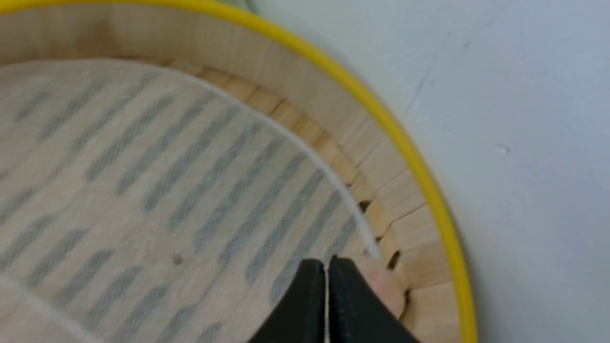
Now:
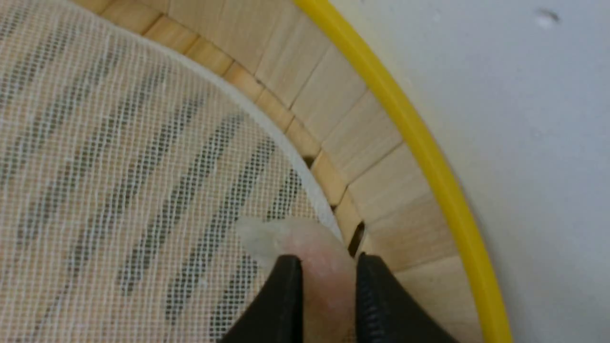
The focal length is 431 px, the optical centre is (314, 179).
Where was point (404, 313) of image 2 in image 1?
on the gripper
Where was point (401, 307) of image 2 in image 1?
on the gripper
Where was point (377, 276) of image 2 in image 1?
on the gripper
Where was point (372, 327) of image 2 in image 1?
on the gripper
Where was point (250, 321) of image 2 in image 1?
on the gripper
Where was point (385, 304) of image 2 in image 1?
on the gripper
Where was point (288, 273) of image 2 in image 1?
on the gripper
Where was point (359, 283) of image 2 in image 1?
on the gripper
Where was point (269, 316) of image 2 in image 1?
on the gripper
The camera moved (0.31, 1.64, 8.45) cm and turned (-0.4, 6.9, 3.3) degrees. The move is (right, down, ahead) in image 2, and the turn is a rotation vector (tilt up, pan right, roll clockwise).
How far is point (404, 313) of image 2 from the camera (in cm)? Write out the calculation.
Match in image 1: it moves with the camera, so can't triangulate
Depth ≈ 8.6 cm
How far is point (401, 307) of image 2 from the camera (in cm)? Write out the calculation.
Match in image 1: it moves with the camera, so can't triangulate
Depth ≈ 8.8 cm
